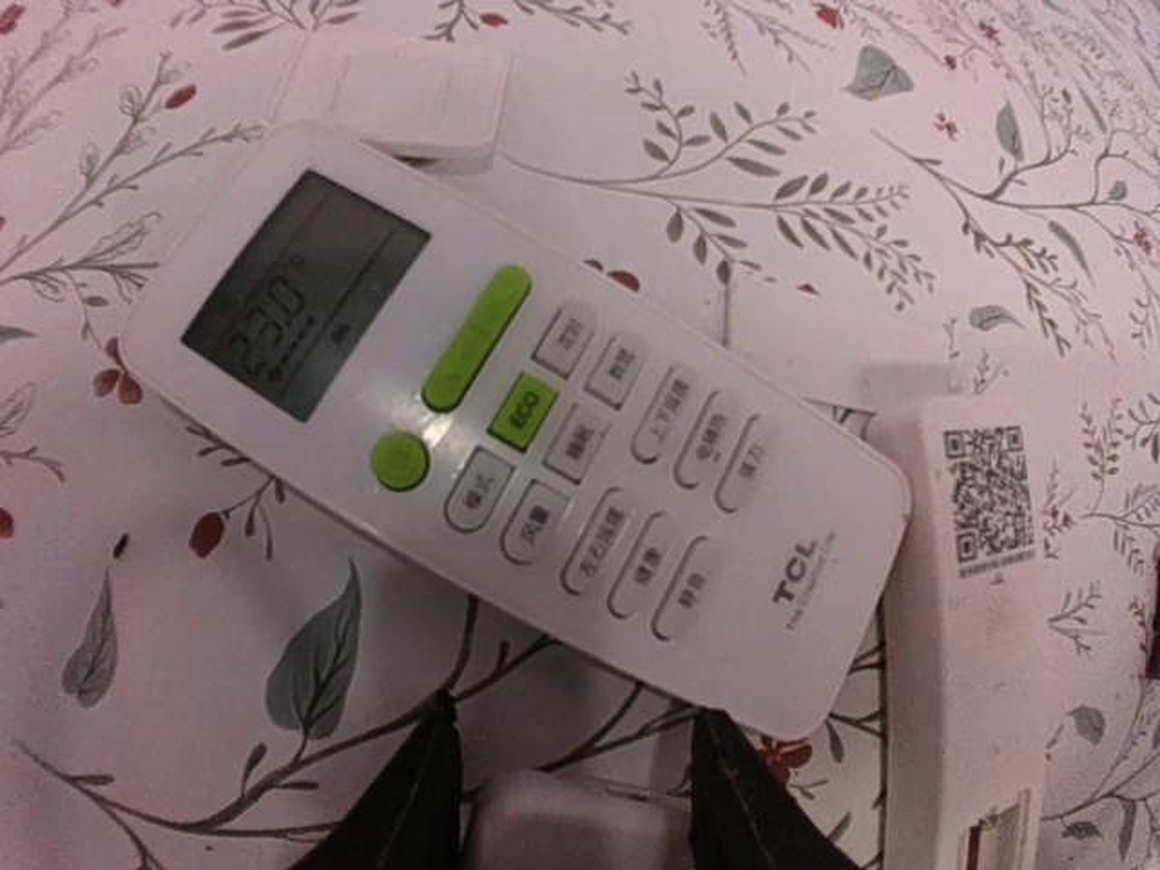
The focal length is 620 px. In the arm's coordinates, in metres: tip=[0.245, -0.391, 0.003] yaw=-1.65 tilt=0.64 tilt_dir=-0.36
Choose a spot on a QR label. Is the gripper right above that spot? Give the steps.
QR label: pixel (985, 457)
Where the gripper would land: (569, 726)
Error right in the picture ≈ 0.080 m
Error up in the picture ≈ 0.046 m
Picture right, in the arm's axes = (cos(yaw), sin(yaw)) = (cos(-1.65), sin(-1.65)) = (-0.079, -0.997)
Picture up, in the arm's axes = (-sin(yaw), cos(yaw)) = (0.997, -0.079)
Move = error right * picture right + error up * picture up = 0.080 * (-0.079, -0.997) + 0.046 * (0.997, -0.079) = (0.040, -0.083) m
Goal = tip + move = (0.245, -0.391) + (0.040, -0.083) = (0.285, -0.474) m
Length of the move = sqrt(0.040^2 + (-0.083)^2) = 0.092 m
Lined up (within 0.02 m)? 0.092 >= 0.02, so no
